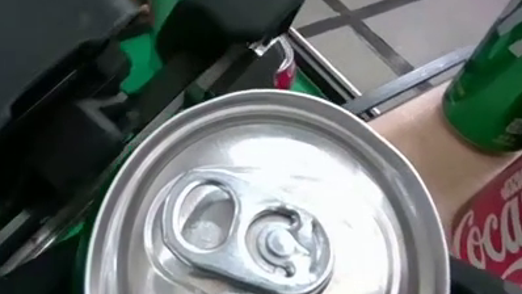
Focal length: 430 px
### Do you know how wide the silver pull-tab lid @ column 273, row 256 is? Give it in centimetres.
1.6 centimetres.

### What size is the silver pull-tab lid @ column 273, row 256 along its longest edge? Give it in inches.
1.2 inches.

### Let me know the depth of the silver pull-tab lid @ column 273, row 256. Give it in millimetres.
69 millimetres.

